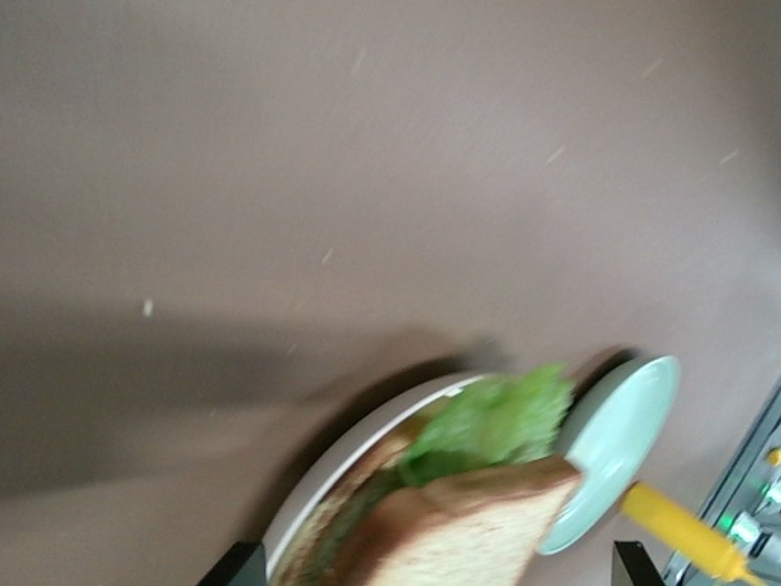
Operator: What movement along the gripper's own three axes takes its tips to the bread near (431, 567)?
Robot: 0.008m to the left, 0.037m down, 0.065m forward
